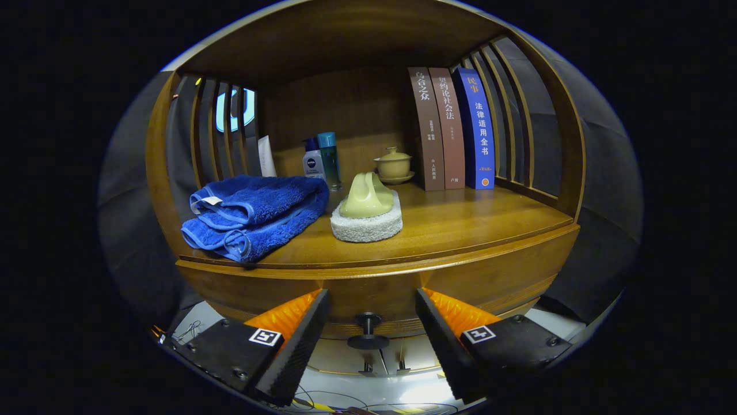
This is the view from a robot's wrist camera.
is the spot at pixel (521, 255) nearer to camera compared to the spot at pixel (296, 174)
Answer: yes
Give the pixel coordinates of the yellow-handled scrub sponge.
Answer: (367, 214)
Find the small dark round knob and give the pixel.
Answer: (368, 331)
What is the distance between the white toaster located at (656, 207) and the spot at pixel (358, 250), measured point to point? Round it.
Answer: No white toaster in view, so I can't say.
